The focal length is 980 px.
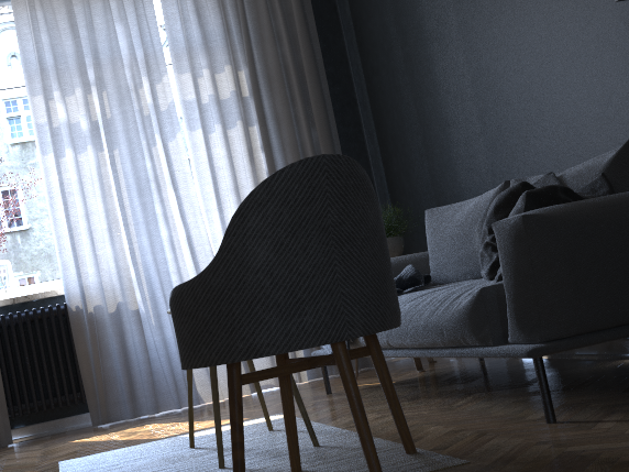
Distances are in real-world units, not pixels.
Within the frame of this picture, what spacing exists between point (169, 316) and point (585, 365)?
2525 mm

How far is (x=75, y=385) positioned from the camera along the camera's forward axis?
18.2 ft

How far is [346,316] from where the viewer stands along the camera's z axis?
2413mm

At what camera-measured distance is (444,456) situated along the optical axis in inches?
101

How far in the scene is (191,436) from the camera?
370 cm

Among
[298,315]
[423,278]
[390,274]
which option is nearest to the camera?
[298,315]

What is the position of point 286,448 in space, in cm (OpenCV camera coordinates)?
(-9, 71, 323)

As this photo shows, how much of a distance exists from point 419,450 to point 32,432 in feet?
11.5

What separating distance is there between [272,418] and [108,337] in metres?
1.74

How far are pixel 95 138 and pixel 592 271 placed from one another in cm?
361

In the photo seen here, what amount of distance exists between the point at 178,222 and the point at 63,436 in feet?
4.64

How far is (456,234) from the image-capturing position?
436 cm

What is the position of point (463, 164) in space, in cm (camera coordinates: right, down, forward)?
(75, -36, 508)

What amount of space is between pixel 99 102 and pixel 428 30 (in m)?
1.95

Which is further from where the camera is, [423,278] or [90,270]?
[90,270]

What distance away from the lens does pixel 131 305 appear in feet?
18.4

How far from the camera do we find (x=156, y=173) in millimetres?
5722

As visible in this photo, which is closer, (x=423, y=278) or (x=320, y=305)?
(x=320, y=305)

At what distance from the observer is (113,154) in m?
5.69

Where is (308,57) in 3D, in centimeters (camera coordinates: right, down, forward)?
(-4, -110, 609)

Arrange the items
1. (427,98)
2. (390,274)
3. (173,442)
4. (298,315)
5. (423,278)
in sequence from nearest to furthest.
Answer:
(298,315) < (390,274) < (173,442) < (423,278) < (427,98)

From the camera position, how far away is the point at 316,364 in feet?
8.41
